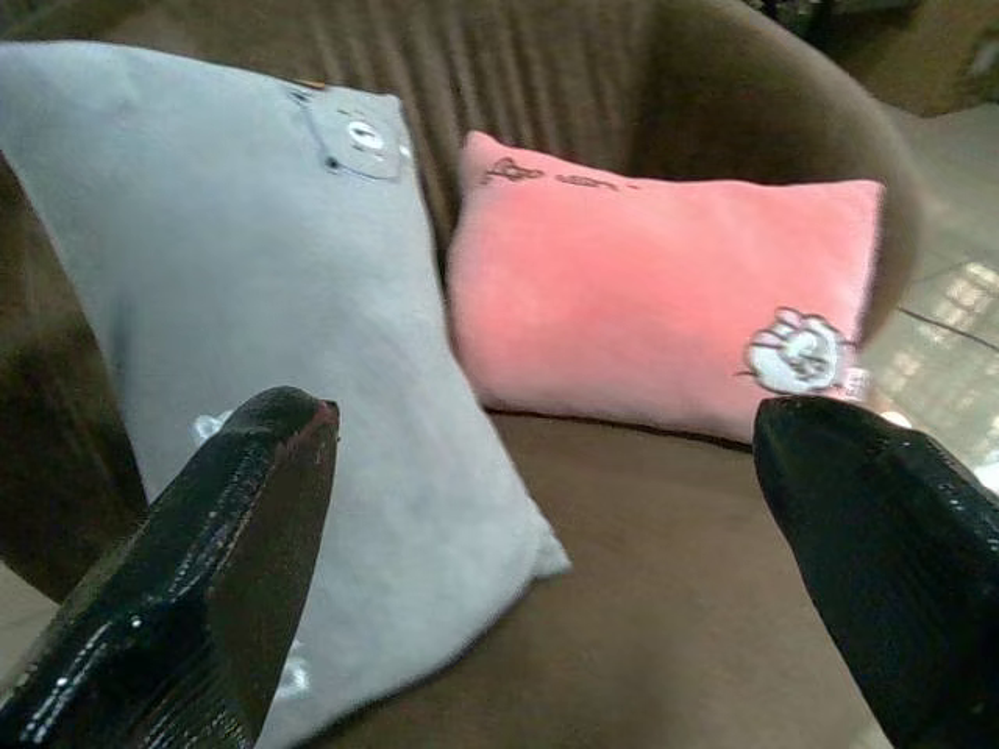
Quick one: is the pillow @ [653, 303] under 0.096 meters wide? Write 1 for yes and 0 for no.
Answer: 0
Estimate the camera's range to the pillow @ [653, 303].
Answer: 51.2 centimeters
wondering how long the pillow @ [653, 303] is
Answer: 34.2 centimeters
